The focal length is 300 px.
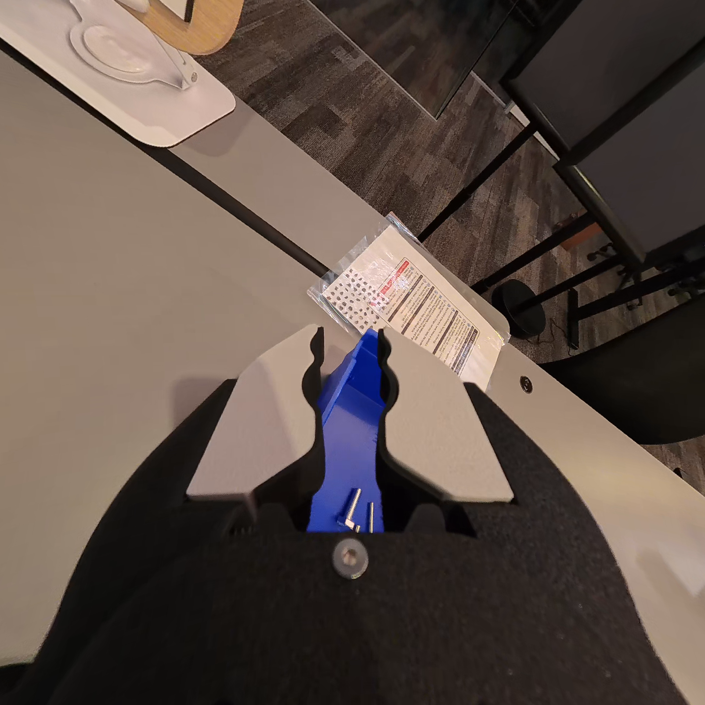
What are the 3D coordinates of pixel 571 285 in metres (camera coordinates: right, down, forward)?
(1.145, -0.352, 1.546)

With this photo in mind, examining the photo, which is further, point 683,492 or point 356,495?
point 683,492

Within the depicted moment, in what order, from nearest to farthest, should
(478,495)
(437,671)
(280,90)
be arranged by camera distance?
1. (437,671)
2. (478,495)
3. (280,90)

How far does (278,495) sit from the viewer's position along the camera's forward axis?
2.57 inches

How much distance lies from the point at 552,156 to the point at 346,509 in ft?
13.783

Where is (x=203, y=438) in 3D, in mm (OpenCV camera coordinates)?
(-37, 21, 73)

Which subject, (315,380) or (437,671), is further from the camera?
(315,380)

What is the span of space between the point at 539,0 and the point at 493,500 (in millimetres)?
6308

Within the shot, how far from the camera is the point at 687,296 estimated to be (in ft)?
11.655

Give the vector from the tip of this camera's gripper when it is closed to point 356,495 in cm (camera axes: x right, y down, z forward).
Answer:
(0.5, 15.7, 16.2)

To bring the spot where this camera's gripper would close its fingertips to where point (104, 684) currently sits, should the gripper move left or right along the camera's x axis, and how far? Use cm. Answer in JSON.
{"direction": "left", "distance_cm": 3.0}

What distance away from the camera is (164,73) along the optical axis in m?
0.368

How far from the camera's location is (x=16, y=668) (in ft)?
0.608

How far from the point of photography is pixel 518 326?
170.7 centimetres

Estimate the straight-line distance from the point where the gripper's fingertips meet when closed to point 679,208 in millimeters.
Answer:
639

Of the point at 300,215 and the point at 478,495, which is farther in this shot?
the point at 300,215

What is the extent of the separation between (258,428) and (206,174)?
40.0 centimetres

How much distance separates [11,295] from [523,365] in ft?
2.334

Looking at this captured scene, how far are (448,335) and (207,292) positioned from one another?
0.339 m

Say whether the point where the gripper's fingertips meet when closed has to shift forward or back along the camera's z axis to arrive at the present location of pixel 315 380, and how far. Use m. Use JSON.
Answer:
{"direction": "back", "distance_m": 0.038}

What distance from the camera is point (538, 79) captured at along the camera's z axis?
2.053 feet

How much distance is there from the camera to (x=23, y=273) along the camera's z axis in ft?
0.823

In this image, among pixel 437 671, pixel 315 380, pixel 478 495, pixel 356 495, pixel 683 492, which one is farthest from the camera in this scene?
pixel 683 492

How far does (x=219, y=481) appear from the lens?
64 mm

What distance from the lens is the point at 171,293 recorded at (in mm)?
300

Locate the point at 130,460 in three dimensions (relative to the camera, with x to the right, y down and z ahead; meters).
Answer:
(-0.184, 0.089, 0.244)

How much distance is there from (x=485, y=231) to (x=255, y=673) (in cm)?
236.6
